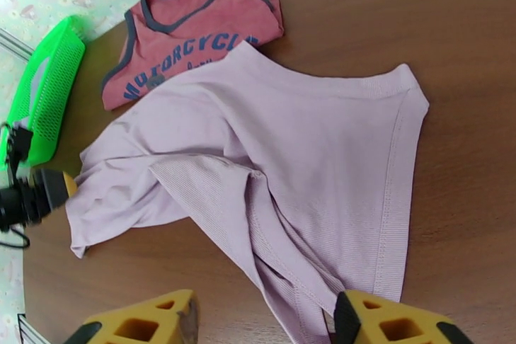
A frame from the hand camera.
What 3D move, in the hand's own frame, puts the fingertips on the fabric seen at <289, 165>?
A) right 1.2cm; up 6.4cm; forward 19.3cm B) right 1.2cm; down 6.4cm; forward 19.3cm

B

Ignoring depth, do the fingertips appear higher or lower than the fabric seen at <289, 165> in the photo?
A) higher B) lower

B

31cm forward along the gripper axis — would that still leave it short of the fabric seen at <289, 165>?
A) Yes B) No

B

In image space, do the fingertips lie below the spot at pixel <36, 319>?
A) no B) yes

A

